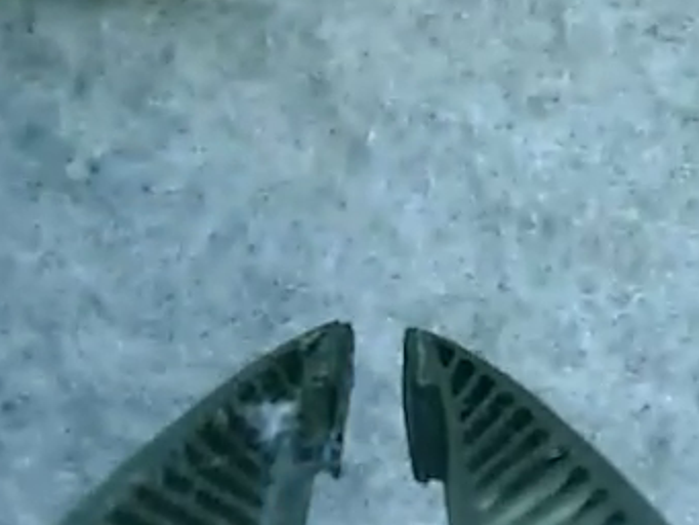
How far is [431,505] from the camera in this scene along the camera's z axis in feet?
0.482

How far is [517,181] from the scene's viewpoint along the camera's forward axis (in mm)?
156

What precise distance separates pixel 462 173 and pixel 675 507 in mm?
64

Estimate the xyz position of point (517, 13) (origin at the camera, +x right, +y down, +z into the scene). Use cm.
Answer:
(3.0, -4.5, 16.2)

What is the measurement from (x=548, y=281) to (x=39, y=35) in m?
0.095

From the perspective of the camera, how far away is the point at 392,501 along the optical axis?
147mm

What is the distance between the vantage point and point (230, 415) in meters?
0.107

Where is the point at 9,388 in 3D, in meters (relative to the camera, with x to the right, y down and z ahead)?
(-0.051, 0.019, 0.149)

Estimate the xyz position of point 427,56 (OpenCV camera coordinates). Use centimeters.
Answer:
(1.4, -3.6, 16.0)

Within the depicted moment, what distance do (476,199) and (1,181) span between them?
7.7 centimetres

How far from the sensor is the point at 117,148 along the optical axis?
0.156 meters

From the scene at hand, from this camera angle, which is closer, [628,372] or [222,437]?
[222,437]

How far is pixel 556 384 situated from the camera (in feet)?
0.493

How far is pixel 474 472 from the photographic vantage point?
9.9 centimetres

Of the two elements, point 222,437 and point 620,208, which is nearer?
point 222,437

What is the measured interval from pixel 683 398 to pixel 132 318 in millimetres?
90

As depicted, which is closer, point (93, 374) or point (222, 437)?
point (222, 437)

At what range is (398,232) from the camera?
0.505 ft

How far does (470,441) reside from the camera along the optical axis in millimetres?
104

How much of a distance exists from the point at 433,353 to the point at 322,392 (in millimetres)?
17

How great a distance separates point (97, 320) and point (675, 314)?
9.4 centimetres
